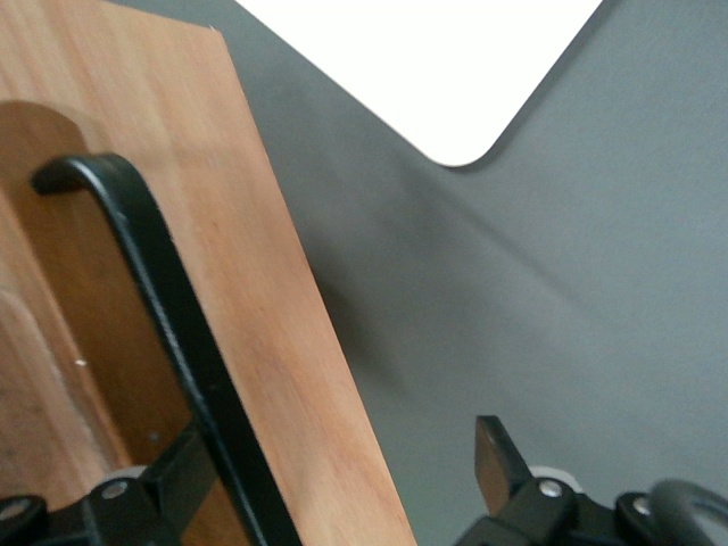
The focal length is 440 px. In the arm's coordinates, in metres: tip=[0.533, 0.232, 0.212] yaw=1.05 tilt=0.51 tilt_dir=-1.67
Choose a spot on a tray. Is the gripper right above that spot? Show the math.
Tray: at (431, 57)
Where the gripper would land: (491, 253)
Error right in the picture ≈ -0.051 m
Error up in the picture ≈ 0.146 m
Picture right, in the arm's axes = (cos(yaw), sin(yaw)) = (cos(1.05), sin(1.05)) = (0.498, 0.867)
Picture up, in the arm's axes = (-sin(yaw), cos(yaw)) = (-0.867, 0.498)
Move = error right × picture right + error up × picture up = -0.051 × (0.498, 0.867) + 0.146 × (-0.867, 0.498) = (-0.152, 0.028) m
Target = tip + move = (0.533, 0.232) + (-0.152, 0.028) = (0.381, 0.260) m
Distance to move = √((-0.152)² + 0.028²) = 0.155 m
Lined up (within 0.02 m)? 0.155 ≥ 0.02, so no
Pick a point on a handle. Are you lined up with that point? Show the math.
Handle: at (159, 296)
Where the gripper would land: (491, 253)
Error right in the picture ≈ -0.031 m
Error up in the picture ≈ 0.057 m, after correcting for the viewing angle (in raw pixels, the point is below the landing spot)
Picture right, in the arm's axes = (cos(yaw), sin(yaw)) = (cos(1.05), sin(1.05)) = (0.498, 0.867)
Picture up, in the arm's axes = (-sin(yaw), cos(yaw)) = (-0.867, 0.498)
Move = error right × picture right + error up × picture up = -0.031 × (0.498, 0.867) + 0.057 × (-0.867, 0.498) = (-0.065, 0.002) m
Target = tip + move = (0.533, 0.232) + (-0.065, 0.002) = (0.468, 0.234) m
Distance to move = √((-0.065)² + 0.002²) = 0.065 m
Lined up (within 0.02 m)? 0.065 ≥ 0.02, so no
